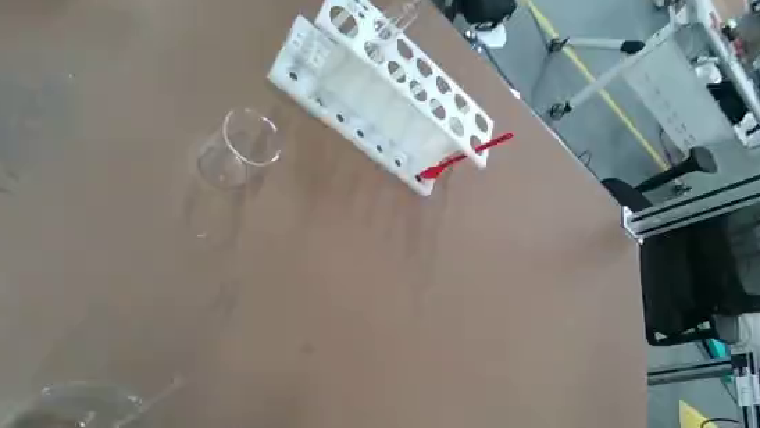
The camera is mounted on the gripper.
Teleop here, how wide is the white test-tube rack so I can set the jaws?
11.8 cm
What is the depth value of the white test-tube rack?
52.7 cm
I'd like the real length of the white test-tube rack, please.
21.3 cm
